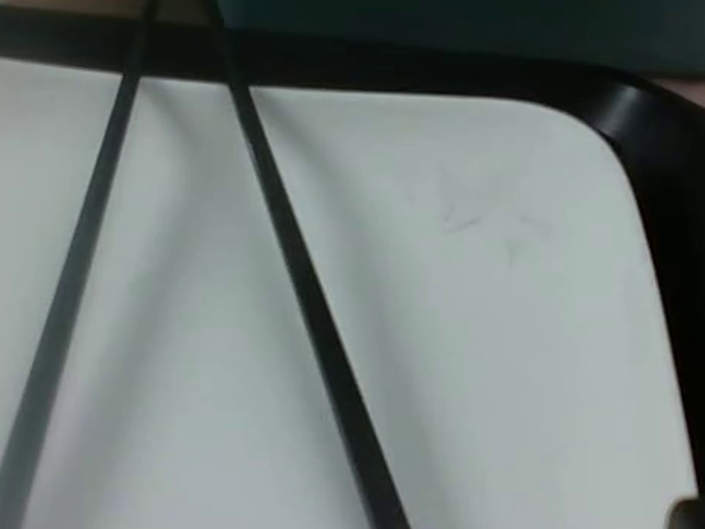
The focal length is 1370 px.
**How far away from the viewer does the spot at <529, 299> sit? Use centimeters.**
33.3 centimeters

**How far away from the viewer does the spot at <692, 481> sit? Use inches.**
11.5 inches

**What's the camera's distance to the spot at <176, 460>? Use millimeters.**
291 millimeters

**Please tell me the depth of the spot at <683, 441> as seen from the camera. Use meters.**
0.300 meters

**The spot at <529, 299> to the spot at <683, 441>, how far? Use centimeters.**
5.3 centimeters

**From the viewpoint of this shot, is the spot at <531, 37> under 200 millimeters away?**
Nope

